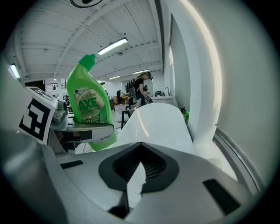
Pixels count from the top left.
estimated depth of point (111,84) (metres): 4.1
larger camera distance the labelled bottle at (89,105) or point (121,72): point (121,72)
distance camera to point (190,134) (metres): 0.5
